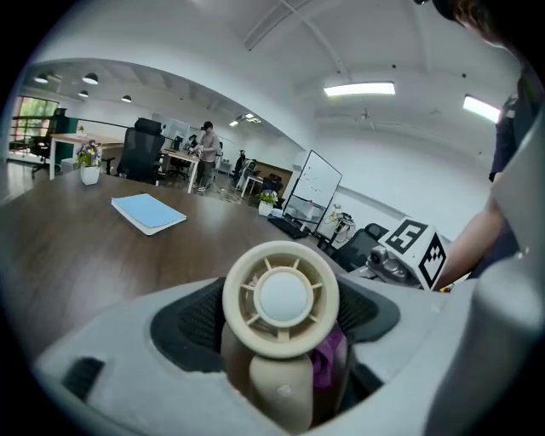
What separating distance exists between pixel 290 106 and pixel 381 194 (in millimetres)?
2879

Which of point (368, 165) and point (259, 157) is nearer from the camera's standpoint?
point (368, 165)

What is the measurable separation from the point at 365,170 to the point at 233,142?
5.313m

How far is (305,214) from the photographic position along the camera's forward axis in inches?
114.02

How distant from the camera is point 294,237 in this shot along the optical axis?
23.93 inches

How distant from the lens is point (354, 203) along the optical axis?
100.49 inches

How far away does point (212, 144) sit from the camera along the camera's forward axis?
100.69 inches

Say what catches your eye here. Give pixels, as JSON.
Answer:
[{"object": "cloth", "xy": [328, 358]}]

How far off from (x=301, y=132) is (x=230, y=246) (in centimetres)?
368.1

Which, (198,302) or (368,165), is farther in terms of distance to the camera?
(368,165)

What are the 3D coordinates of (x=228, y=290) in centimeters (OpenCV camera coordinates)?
(-3.4, 5.4, 8.0)

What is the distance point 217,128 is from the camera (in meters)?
4.587

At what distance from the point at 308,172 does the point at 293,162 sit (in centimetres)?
178.8

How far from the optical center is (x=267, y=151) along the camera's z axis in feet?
16.009

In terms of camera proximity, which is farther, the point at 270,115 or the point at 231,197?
the point at 231,197

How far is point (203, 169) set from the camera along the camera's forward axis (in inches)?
108.79

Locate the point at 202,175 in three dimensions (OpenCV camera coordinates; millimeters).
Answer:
(-1848, -964, 2849)

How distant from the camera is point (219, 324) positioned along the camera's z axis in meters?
0.079
